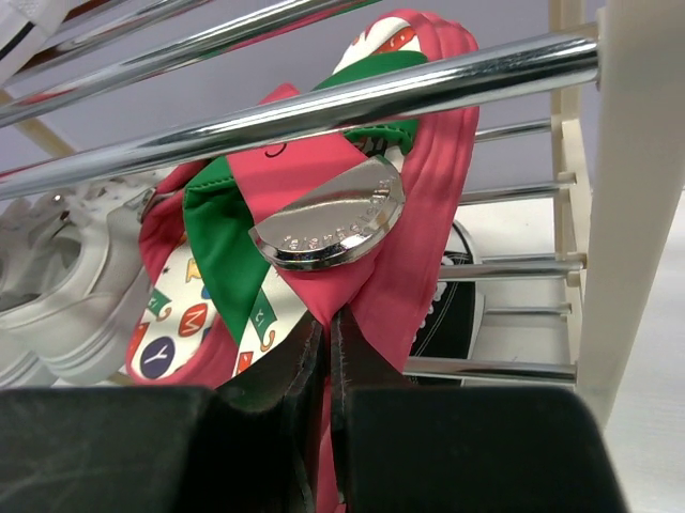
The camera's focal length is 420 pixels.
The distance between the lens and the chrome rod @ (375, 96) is three inches.
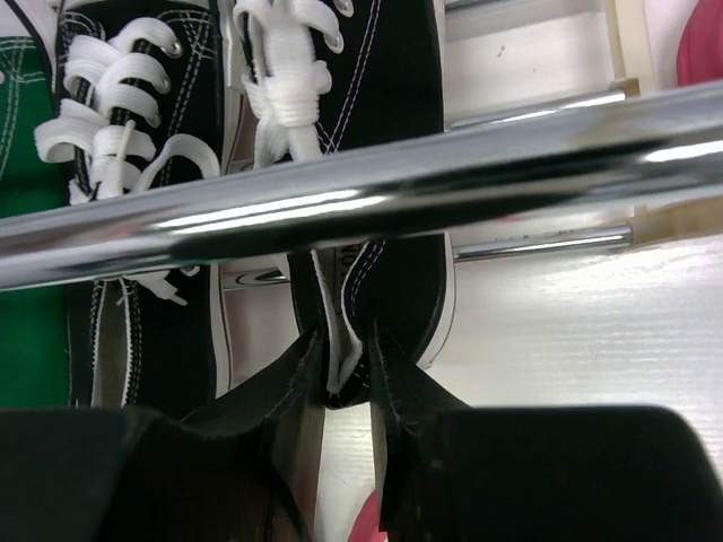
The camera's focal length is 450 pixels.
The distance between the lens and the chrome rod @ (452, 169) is three inches.
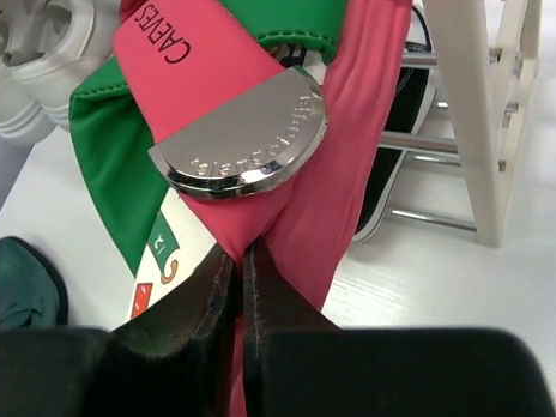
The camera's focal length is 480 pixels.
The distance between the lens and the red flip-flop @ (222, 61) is six inches.
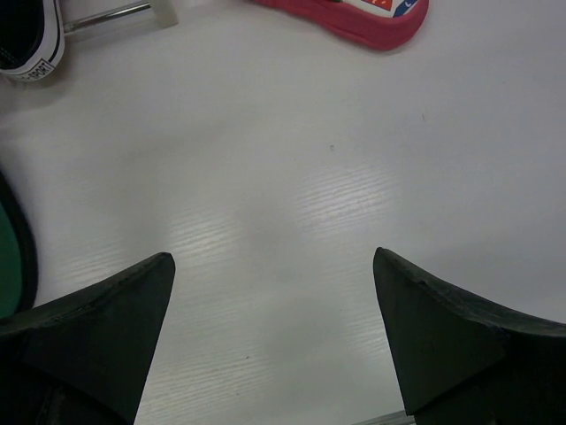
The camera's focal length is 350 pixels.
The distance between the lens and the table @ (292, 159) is thirteen inches.
